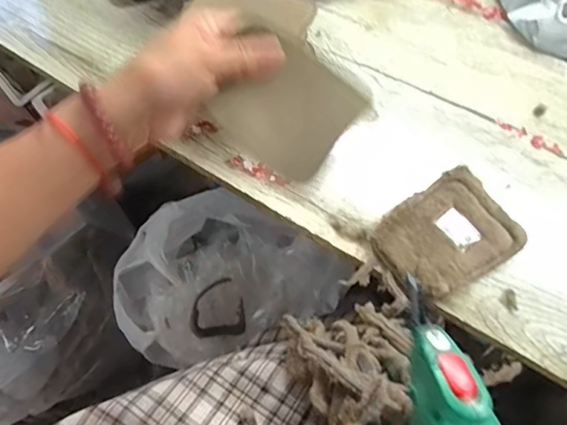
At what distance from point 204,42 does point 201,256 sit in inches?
18.40

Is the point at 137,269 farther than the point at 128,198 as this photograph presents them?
No

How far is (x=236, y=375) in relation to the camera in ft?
1.247

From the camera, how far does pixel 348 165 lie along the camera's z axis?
1.497 feet

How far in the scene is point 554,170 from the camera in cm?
46.7

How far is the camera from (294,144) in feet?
1.036

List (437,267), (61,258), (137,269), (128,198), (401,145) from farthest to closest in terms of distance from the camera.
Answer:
(128,198), (137,269), (61,258), (401,145), (437,267)

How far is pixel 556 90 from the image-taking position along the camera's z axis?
0.512 metres

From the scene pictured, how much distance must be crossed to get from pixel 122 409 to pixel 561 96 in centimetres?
54.9

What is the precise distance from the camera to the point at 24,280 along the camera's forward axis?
661 millimetres

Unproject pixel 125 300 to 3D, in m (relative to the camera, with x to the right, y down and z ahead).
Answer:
(-0.268, 0.149, 0.727)

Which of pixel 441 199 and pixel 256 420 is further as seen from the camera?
pixel 441 199

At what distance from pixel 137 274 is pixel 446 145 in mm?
540

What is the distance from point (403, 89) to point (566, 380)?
0.319 meters

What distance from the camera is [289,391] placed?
0.378m

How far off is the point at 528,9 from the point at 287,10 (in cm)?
30.7

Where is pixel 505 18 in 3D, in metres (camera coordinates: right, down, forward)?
(0.270, -0.238, 0.558)

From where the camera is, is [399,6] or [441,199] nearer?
[441,199]

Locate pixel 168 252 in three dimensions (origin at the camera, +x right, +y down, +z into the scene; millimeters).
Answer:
(-195, 67, 728)

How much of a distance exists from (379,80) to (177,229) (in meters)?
0.396

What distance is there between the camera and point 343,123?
12.52 inches

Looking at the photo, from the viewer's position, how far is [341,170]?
1.486 feet

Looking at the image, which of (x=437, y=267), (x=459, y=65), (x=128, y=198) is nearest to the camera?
(x=437, y=267)
